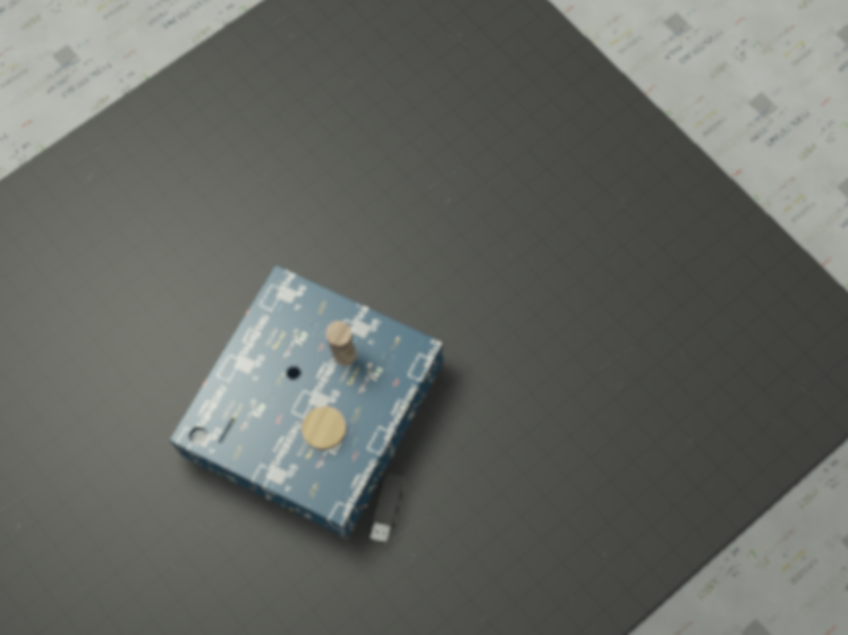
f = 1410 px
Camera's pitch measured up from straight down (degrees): 22
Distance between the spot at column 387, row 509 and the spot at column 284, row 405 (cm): 11.2
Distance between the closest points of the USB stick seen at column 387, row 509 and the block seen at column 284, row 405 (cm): 0.5
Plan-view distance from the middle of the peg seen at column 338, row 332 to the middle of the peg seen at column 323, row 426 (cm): 6.2
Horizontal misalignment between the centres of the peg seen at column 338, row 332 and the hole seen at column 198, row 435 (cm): 12.6
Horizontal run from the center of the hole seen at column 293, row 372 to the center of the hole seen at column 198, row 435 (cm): 8.6
